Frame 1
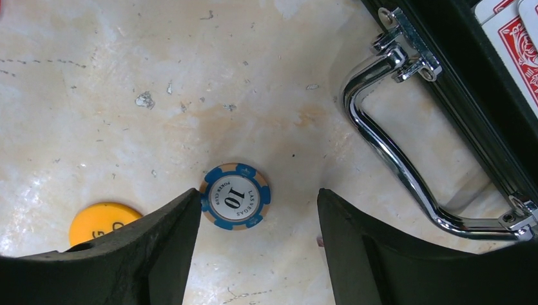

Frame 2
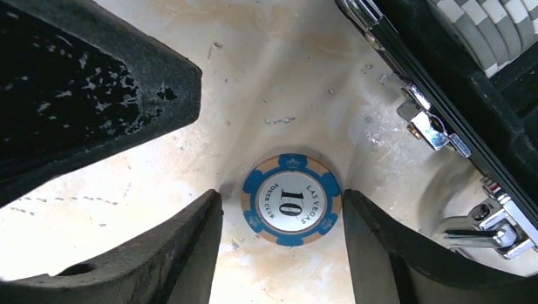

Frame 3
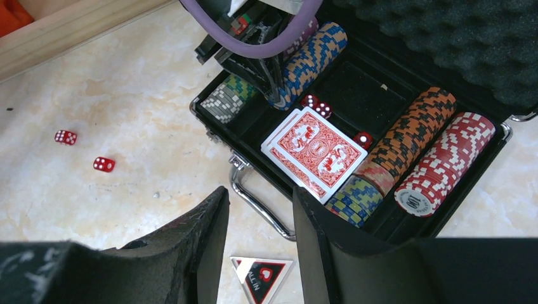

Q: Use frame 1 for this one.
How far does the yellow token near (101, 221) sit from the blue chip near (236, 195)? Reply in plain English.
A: It's about 0.079 metres.
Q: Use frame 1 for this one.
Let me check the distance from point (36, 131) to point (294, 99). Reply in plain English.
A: Around 0.137 metres, point to point.
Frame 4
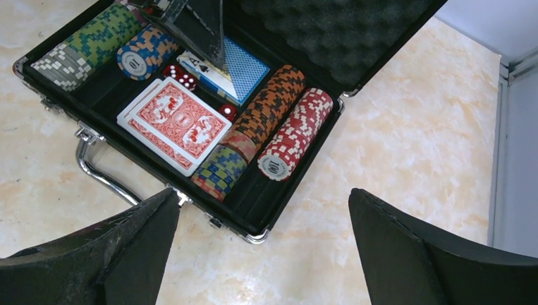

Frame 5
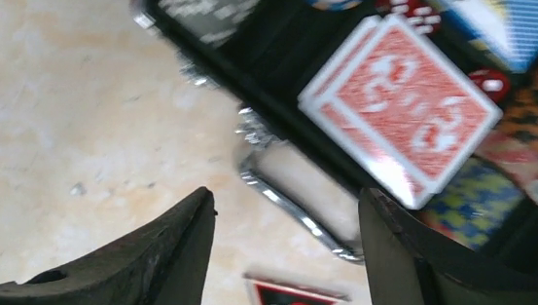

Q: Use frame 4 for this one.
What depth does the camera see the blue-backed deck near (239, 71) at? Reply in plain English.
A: The camera is 0.364 metres from the blue-backed deck near (239, 71).
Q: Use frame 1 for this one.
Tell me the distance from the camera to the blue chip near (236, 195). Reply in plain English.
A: 0.154 metres or so.
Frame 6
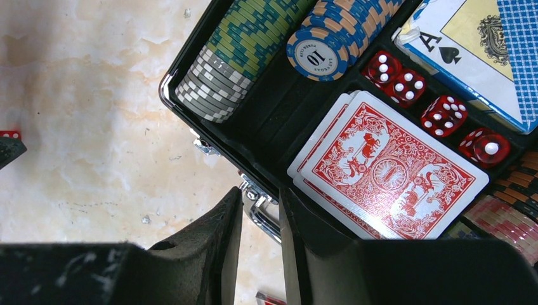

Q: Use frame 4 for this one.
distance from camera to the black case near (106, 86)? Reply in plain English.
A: Roughly 0.335 metres.
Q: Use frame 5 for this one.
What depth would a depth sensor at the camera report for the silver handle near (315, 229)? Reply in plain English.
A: It's 0.265 metres away.
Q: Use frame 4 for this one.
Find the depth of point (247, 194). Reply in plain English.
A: I'd say 0.342 metres.
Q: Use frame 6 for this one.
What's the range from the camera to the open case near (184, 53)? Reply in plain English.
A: It's 0.182 metres away.
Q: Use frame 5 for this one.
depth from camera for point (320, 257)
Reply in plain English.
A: Looks like 0.275 metres.
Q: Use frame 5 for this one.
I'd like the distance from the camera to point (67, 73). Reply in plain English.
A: 0.259 metres, roughly.
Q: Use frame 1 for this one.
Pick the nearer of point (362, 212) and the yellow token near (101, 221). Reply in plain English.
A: I'd say point (362, 212).
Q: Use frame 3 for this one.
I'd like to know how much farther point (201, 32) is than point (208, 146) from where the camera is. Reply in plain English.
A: 0.054 metres.
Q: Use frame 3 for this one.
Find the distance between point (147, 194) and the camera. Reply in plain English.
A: It's about 0.346 metres away.
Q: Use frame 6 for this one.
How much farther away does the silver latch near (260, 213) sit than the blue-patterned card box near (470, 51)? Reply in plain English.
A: Just about 0.063 metres.
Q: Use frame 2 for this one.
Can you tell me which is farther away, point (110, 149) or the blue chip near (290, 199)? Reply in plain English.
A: the blue chip near (290, 199)
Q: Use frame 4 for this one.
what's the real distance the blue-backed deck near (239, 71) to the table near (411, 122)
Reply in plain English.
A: Straight line: 0.268 metres.
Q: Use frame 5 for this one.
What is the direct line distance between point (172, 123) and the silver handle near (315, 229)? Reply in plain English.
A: 0.111 metres
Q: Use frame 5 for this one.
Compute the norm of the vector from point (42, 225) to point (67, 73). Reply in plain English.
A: 0.094 metres or so.
